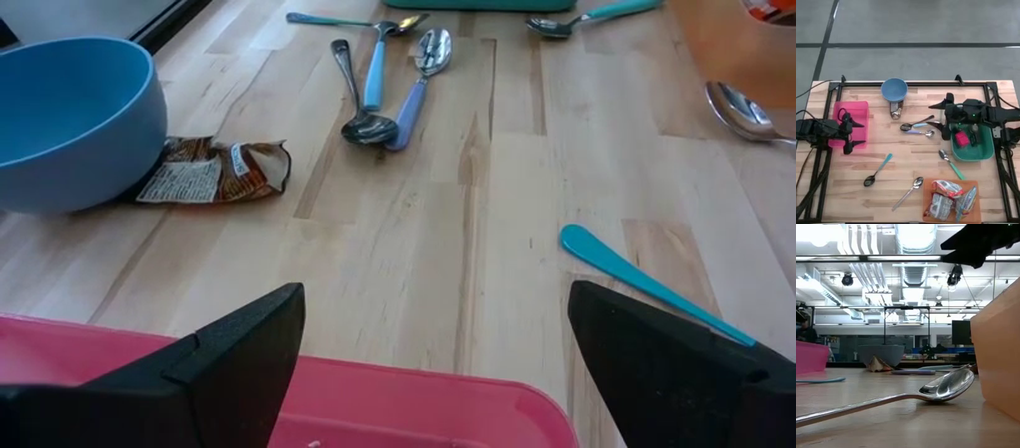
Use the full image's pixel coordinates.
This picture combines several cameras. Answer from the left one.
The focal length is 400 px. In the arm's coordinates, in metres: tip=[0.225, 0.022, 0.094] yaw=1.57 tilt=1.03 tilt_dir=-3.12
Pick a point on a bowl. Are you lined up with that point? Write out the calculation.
Bowl: pixel (75, 118)
Spot straight below the gripper: (435, 378)
Gap right in the picture: about -0.279 m
Gap up in the picture: about 0.218 m
Picture right, in the arm's axes = (cos(yaw), sin(yaw)) = (cos(1.57), sin(1.57)) = (0.001, 1.000)
Picture up, in the arm's axes = (-sin(yaw), cos(yaw)) = (-1.000, 0.001)
Move = gap right * picture right + gap up * picture up = -0.279 * (0.001, 1.000) + 0.218 * (-1.000, 0.001) = (-0.218, -0.279) m
New position = tip + move = (0.225, 0.022) + (-0.218, -0.279) = (0.007, -0.257) m
Distance to move = sqrt((-0.218)^2 + (-0.279)^2) = 0.354 m
Lined up (within 0.02 m)? 0.354 >= 0.02, so no
